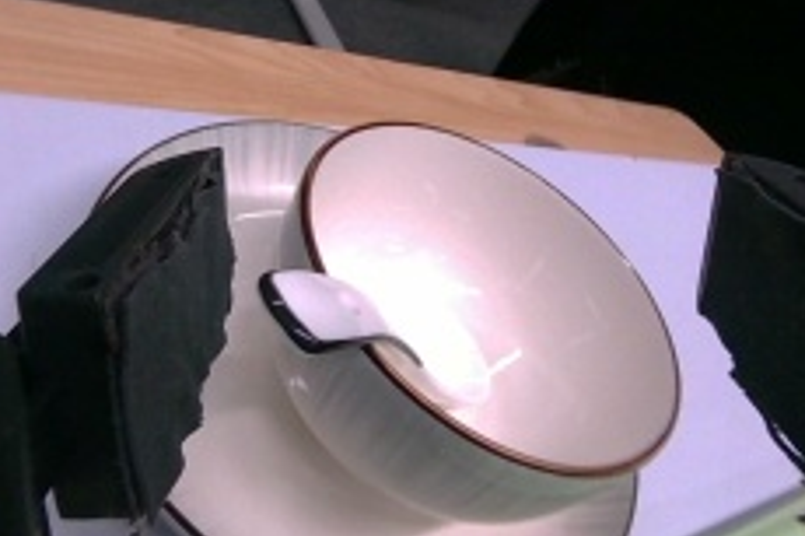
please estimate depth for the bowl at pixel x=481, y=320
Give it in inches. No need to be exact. around 10 in
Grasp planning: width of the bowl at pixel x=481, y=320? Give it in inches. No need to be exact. around 4 in
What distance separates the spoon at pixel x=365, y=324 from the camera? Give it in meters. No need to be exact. around 0.15 m
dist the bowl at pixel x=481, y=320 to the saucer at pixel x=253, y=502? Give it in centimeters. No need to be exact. around 9 cm
